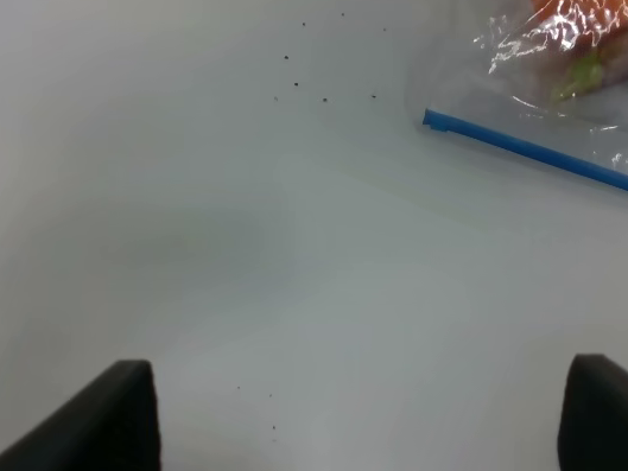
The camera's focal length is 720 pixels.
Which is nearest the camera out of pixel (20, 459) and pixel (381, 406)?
Pixel (20, 459).
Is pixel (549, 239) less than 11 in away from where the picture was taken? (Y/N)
N.
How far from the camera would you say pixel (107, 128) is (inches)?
Around 19.5 in.
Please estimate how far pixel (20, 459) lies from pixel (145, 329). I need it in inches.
Around 13.4 in.
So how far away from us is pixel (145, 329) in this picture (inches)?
Around 16.4 in.
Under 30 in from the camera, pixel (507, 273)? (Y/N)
Y.
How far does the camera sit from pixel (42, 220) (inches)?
Around 18.2 in.
